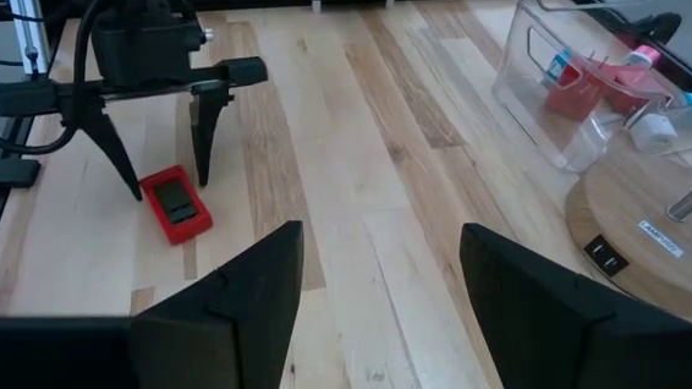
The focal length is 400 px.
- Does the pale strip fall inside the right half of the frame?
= yes
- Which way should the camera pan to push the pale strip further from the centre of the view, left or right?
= left
